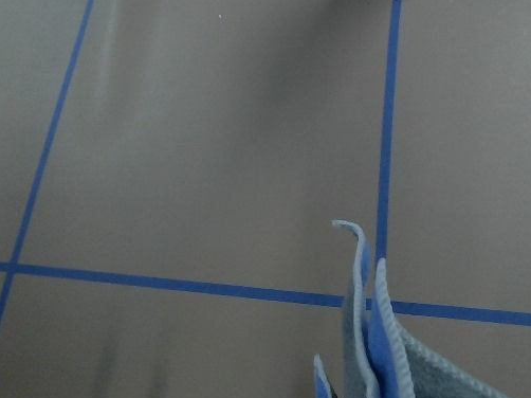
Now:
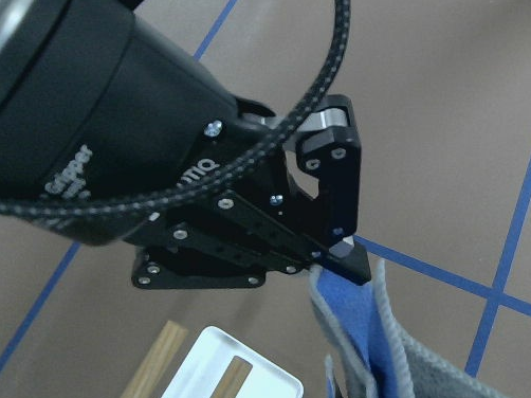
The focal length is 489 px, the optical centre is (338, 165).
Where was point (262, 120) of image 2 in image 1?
moved
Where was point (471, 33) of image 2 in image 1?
[299, 48]
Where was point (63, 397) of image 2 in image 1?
out of view
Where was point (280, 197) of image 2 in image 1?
moved
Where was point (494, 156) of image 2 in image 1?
[347, 166]
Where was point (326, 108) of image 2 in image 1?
moved
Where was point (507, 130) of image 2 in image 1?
[353, 137]
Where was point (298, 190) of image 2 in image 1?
moved
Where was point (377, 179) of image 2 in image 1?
[246, 224]
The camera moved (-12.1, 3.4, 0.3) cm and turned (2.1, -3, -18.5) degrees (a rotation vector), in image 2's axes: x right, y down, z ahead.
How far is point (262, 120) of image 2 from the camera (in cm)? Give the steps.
In image 1: it moved, so can't triangulate
Estimated depth: about 16.3 cm
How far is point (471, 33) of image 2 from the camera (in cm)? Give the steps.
In image 1: (299, 48)
Lens distortion: small
Corrected for the turn = (299, 48) rotated by (-2.1, 3, 18.5) degrees = (360, 64)
Disparity in x = 360 - 471 = -111 px
Pixels from centre = 360 - 338 = 22 px
Depth = (focal length * move right - pixels from centre * move ahead) / disparity = (489 * (-12.1) - 22 * 0.3) / (-111) = (-5916.9 - 6.6) / (-111) = -5923.5 / (-111) = 53.4 cm
